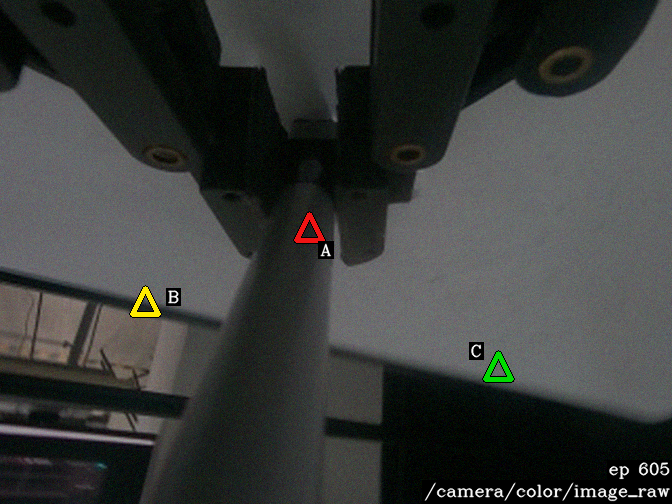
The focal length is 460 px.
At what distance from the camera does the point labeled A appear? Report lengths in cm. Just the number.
6.9

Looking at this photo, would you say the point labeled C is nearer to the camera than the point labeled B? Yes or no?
no

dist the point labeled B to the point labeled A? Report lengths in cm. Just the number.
8.0

